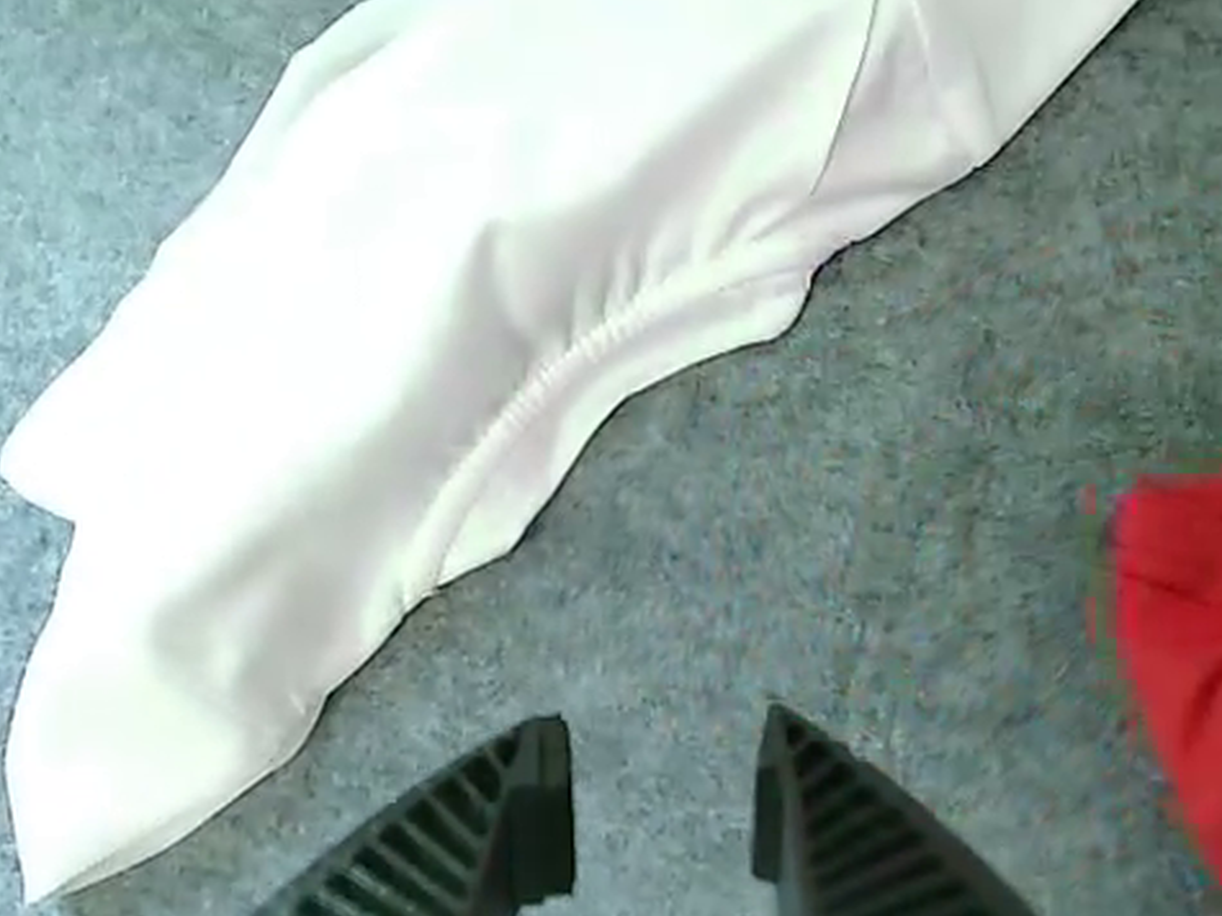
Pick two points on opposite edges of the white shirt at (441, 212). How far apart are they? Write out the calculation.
Real span ≈ 11.9 cm
Opposite edges: (302, 49), (611, 411)
Span in the image = sqrt((611 - 302)^2 + (411 - 49)^2) = 476 px
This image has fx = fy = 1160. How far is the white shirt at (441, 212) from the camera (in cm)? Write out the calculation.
Distance = focal length * real span / span in the image = 1160 * 11.9 / 476 = 29.0 cm
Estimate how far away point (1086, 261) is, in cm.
30.1
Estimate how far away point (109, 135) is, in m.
0.364
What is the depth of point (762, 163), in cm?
28.1
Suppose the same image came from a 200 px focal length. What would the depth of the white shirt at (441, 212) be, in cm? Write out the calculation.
Distance = focal length * real span / span in the image = 200 * 11.9 / 476 = 5.0 cm
